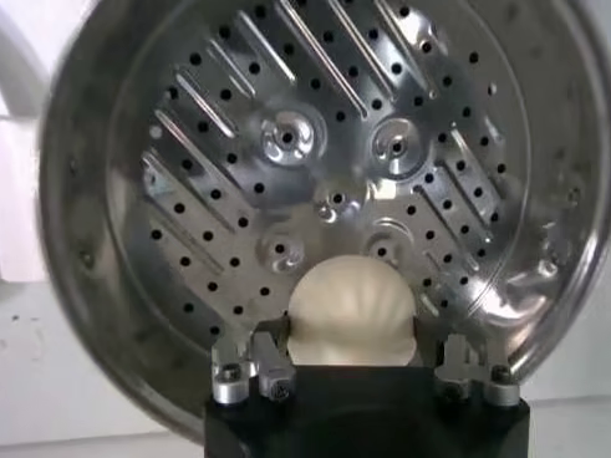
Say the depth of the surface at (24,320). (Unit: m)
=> About 0.404 m.
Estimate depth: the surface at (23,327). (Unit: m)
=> About 0.407 m.
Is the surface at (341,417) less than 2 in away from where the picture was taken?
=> No.
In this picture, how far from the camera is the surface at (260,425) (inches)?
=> About 5.2 in.
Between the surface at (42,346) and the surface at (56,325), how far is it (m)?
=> About 0.028 m.
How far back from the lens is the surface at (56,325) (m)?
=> About 0.411 m.
